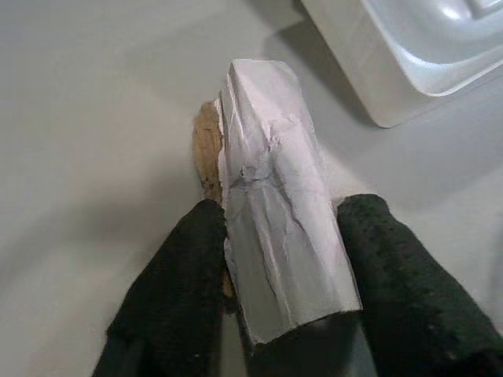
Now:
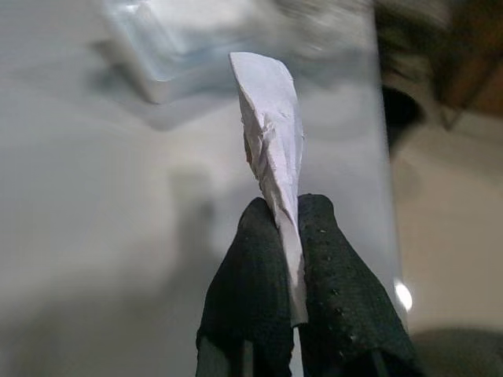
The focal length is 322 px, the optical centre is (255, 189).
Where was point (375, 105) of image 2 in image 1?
out of view
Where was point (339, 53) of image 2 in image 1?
out of view
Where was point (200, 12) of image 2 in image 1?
out of view
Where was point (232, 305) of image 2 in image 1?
on the gripper
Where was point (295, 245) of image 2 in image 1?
moved
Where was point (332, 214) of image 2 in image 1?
on the gripper
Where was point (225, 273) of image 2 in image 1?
on the gripper
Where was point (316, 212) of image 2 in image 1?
on the gripper
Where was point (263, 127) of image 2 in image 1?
moved
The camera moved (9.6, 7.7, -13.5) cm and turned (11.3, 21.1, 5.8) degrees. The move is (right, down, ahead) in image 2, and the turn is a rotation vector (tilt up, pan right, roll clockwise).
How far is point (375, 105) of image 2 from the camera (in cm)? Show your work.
Same point in image 1: out of view, so can't triangulate
Depth ≈ 28.3 cm
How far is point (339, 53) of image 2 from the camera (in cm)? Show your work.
Same point in image 1: out of view, so can't triangulate
Depth ≈ 32.0 cm
